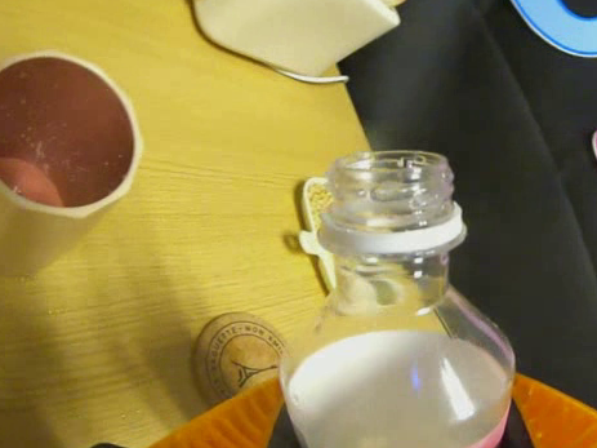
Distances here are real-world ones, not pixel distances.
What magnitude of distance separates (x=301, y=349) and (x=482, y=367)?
0.152 ft

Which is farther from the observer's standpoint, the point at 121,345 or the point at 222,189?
the point at 222,189

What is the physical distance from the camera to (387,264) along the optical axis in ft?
0.294

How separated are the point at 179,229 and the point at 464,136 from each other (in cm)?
48.5

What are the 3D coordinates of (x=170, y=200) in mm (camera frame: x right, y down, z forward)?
(-94, -18, 298)

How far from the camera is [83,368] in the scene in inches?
7.43

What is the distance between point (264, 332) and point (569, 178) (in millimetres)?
499

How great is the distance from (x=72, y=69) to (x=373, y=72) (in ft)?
1.986

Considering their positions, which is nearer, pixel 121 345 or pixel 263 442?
pixel 263 442

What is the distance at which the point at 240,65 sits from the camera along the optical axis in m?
0.456

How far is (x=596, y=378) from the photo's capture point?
51.2 cm

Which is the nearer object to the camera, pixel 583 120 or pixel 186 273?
pixel 186 273

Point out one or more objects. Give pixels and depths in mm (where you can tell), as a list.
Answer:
- round coaster (236, 358): 261 mm
- bottle (397, 362): 91 mm
- cup (43, 163)

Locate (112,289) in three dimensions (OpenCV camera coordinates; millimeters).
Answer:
(-111, 44, 229)

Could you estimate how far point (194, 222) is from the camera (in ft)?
0.995

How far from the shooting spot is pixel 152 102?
32.7 centimetres

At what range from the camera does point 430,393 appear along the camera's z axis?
0.086 metres

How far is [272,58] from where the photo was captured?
1.509ft
